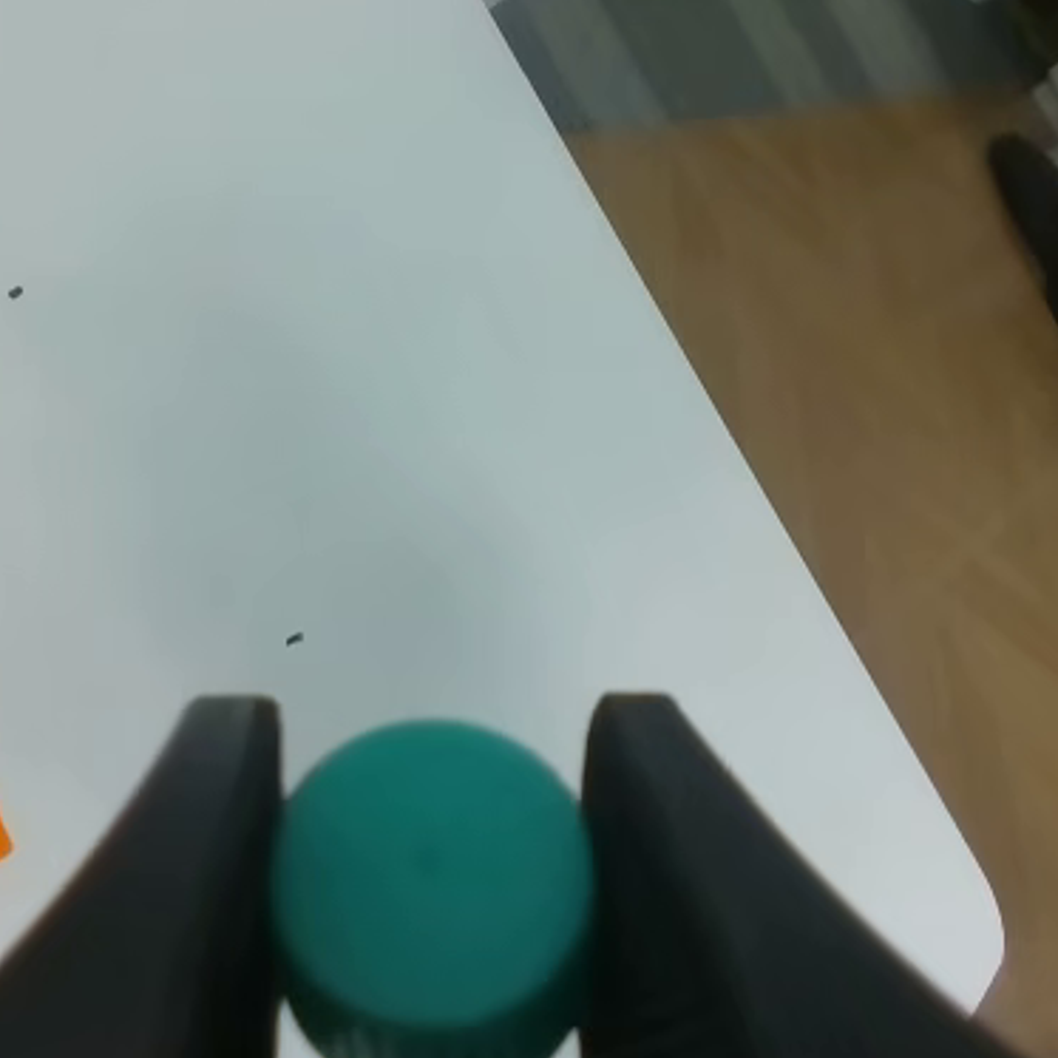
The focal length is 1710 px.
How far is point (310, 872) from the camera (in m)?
0.107
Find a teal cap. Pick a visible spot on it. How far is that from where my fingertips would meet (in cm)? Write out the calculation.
Where the fingertips would meet: at (428, 821), depth ~ 12.4 cm
Teal cap: at (435, 892), depth ~ 10.6 cm
Forward = object depth - fingertip depth = 10.6 - 12.4 = -1.8 cm
Right of the fingertips ~ 0.0 cm
Down from the fingertips ~ 0.0 cm
Total distance = sqrt(forward**2 + right**2 + down**2) = sqrt((-1.8)**2 + 0.0**2 + 0.0**2) = 1.8 cm
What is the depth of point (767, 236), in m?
2.689
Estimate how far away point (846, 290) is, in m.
2.817
